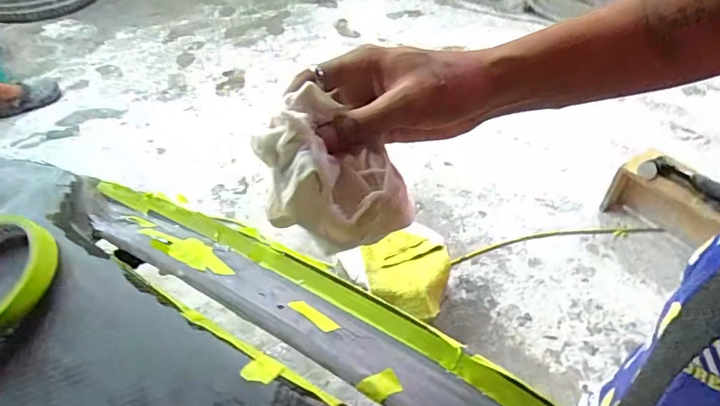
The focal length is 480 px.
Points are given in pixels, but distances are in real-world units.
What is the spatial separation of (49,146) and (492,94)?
2129 millimetres

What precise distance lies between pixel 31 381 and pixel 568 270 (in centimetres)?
141.2

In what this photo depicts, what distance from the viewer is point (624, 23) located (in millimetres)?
321

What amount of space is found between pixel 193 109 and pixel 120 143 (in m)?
0.354

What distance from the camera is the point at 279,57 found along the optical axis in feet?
8.308

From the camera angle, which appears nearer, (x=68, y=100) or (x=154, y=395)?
(x=154, y=395)

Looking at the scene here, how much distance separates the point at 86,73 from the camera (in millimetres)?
2422

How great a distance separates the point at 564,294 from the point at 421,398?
3.905 feet

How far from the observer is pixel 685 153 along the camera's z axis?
182.6cm

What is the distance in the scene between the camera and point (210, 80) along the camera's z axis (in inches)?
92.13

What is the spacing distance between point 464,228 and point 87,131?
5.290 feet

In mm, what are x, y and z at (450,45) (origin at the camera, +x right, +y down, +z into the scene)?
(522, -905, 2739)

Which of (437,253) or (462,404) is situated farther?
(437,253)

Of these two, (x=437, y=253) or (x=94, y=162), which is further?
(x=94, y=162)

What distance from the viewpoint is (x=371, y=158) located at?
30.5 cm

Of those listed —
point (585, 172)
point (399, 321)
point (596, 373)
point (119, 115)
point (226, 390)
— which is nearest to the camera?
point (226, 390)

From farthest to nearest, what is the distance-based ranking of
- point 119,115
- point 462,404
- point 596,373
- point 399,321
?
point 119,115
point 596,373
point 399,321
point 462,404

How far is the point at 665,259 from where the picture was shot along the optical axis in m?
1.487

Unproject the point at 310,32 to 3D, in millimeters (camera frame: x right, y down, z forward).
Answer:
(-280, -968, 2718)

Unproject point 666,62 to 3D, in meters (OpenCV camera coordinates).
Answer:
(0.209, -0.096, 0.324)

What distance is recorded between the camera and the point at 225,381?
0.918ft

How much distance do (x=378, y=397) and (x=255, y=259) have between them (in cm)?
20.8

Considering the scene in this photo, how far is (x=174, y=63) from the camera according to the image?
253.2 cm
